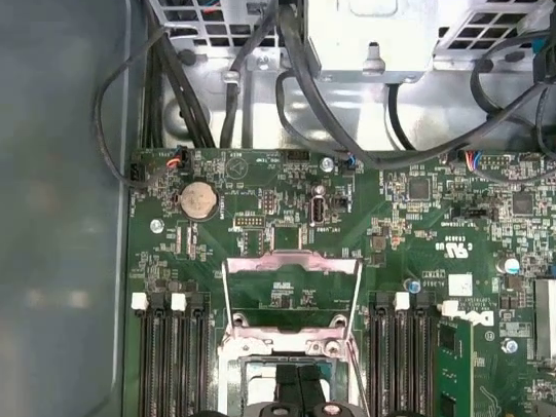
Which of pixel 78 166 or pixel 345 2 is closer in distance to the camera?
pixel 345 2

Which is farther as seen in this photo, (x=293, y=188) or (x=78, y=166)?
(x=293, y=188)

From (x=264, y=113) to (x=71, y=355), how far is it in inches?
6.47

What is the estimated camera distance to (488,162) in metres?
0.23

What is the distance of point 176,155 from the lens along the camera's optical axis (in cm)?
21.1

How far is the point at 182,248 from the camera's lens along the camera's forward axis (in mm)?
226

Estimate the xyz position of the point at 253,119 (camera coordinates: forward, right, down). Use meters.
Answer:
(0.248, -0.015, -0.053)

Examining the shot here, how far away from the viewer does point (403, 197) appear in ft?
0.75

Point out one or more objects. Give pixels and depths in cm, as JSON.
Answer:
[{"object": "green motherboard", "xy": [256, 193], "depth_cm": 22.9}, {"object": "thin silver-grey metal cpu cover", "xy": [293, 257], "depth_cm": 17.5}]

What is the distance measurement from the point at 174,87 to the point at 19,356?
165 mm

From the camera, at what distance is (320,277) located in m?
0.22

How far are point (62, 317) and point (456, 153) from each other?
20.8cm

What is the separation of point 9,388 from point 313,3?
17.1cm

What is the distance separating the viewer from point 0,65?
4.74 inches

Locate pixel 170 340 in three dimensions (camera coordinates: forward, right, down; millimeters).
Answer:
(217, -58, 71)

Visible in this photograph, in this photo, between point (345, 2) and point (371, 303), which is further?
point (371, 303)

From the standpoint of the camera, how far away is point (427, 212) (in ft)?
0.75

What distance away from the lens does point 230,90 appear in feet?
0.82
